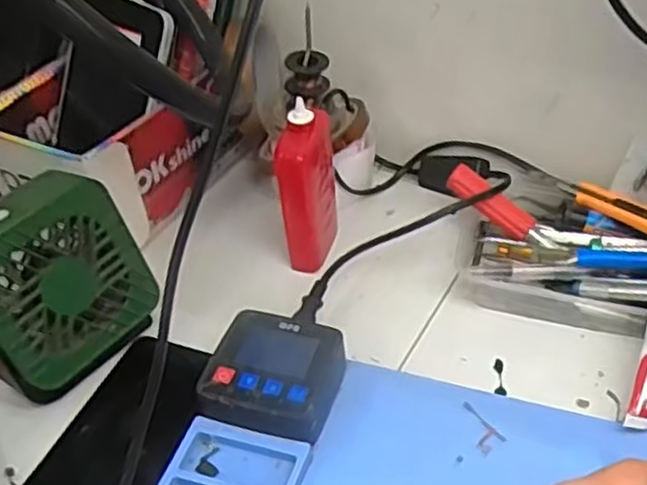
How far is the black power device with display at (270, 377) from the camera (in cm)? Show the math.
Edge pixels: (209, 359), (339, 391)
Actual size ≈ 7.8 cm
Apparent size = √((339 - 209)² + (391 - 359)²) = 134 px
Focal length ≈ 720 px
Depth = focal length · actual size / apparent size = 720 · 7.8 / 134 = 41.9 cm
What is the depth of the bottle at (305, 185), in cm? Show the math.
Edge pixels: (297, 97), (312, 273)
Actual size ≈ 11.7 cm
Apparent size = √((312 - 297)² + (273 - 97)²) = 177 px
Depth = focal length · actual size / apparent size = 720 · 11.7 / 177 = 47.6 cm
